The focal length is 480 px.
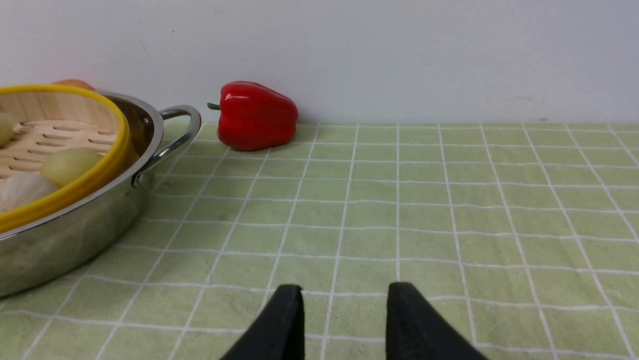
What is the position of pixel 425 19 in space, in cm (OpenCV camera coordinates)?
(11.1, -16.7, 50.8)

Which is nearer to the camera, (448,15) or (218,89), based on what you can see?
(448,15)

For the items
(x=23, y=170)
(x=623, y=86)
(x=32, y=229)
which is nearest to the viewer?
(x=32, y=229)

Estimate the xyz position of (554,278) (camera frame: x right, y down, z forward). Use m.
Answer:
(0.165, 0.069, 0.337)

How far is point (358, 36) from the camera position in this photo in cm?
52.9

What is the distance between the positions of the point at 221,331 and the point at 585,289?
0.807 feet

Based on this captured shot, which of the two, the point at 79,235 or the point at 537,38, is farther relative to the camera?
the point at 537,38

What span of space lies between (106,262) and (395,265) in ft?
0.749

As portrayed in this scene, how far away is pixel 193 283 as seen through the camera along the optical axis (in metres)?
0.362

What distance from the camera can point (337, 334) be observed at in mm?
310

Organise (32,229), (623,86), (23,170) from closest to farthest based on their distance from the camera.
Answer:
(32,229), (23,170), (623,86)

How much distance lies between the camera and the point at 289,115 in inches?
21.56

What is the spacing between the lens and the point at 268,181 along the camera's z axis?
48.8 cm

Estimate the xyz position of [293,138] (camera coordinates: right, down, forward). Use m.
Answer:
(-0.031, -0.049, 0.573)

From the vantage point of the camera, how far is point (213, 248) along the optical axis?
1.308ft

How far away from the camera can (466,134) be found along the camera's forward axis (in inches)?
21.59

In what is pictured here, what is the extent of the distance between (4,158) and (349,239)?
0.332 m

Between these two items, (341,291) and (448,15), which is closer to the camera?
(341,291)

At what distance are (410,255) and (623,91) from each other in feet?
1.096

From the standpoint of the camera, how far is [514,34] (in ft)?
1.656

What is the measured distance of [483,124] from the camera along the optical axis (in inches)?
22.33

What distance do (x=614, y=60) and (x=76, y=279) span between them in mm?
546

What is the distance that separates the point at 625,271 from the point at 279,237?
0.259 m
